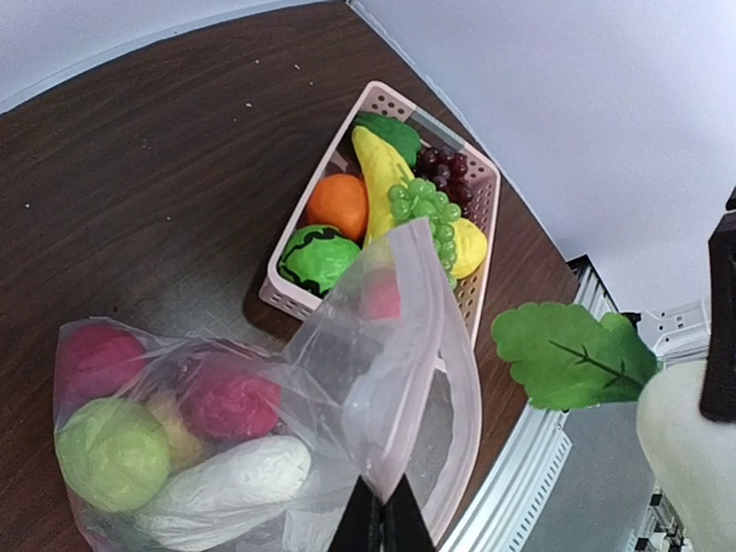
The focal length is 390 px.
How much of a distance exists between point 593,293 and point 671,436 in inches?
26.32

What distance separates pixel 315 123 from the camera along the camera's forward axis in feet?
1.514

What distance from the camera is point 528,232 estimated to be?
2.033 ft

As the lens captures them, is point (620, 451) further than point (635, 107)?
Yes

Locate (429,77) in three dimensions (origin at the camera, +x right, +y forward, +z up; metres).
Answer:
(0.097, 0.645, 0.392)

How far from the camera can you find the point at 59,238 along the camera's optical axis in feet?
0.906

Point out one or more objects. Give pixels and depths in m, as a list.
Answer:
- green apple [112, 451]: 0.197 m

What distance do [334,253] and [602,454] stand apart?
0.590 m

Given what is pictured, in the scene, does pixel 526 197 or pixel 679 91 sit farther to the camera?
pixel 526 197

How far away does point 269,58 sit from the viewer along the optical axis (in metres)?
0.458

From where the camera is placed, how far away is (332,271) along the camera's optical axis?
0.320 metres

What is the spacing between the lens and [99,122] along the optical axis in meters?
0.320

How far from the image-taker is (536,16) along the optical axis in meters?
0.467

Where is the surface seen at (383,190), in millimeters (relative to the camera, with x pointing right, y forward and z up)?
(5, 348, 90)

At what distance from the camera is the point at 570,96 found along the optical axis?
0.517 meters

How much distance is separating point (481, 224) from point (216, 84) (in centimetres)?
37.3

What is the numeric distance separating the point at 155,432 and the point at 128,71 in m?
0.409

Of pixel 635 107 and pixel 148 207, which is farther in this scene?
pixel 635 107
